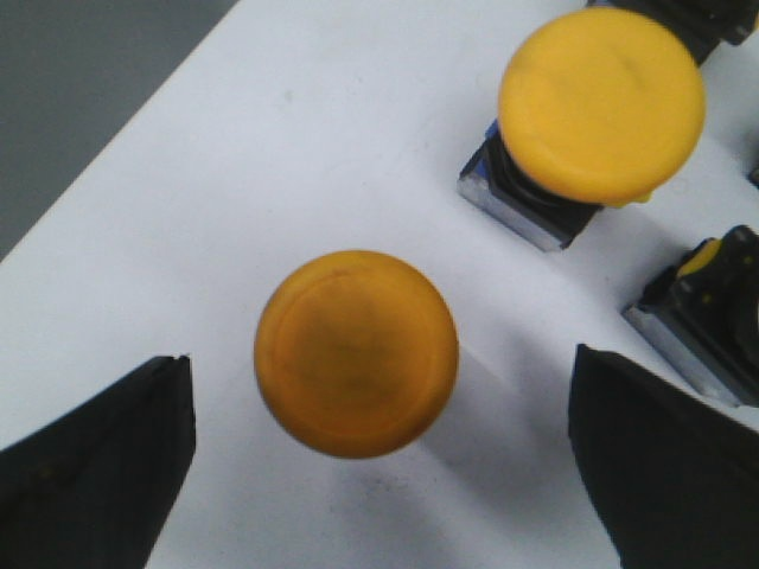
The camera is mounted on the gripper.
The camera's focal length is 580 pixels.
When the white bench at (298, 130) and the yellow button are compared by camera distance, the farther is the white bench.
The yellow button is roughly 38 millimeters across.
